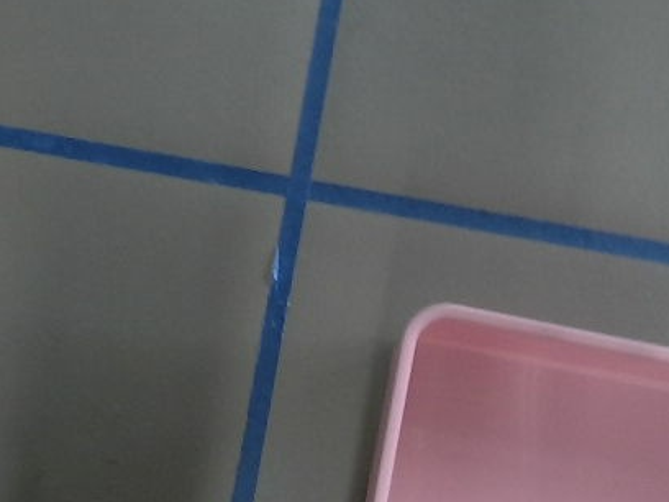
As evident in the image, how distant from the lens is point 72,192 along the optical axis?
354 millimetres

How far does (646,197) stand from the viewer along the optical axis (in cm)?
36.3

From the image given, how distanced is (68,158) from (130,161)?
2.9 cm

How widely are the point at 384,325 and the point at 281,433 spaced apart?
0.069 metres

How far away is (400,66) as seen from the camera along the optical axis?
0.365 meters

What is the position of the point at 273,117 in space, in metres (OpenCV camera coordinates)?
(-0.029, -0.063, 0.361)

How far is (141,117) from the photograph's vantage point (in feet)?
1.176

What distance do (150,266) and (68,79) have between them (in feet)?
0.318

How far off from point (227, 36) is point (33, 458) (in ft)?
0.710

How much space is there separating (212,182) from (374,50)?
99 millimetres

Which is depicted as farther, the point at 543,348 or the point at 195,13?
the point at 195,13

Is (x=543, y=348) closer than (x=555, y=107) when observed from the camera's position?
Yes

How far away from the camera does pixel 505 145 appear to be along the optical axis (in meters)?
0.363

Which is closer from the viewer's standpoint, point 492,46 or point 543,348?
point 543,348

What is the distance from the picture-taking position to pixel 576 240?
359 mm

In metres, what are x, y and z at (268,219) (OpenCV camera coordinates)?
(-0.031, -0.015, 0.356)

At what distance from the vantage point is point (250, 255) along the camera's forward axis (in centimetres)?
35.4

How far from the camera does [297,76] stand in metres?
0.363

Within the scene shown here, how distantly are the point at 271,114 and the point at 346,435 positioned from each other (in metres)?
0.155

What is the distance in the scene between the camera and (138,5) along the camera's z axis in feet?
1.193

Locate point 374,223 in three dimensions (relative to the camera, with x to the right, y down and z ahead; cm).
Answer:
(1.9, -1.3, 35.7)
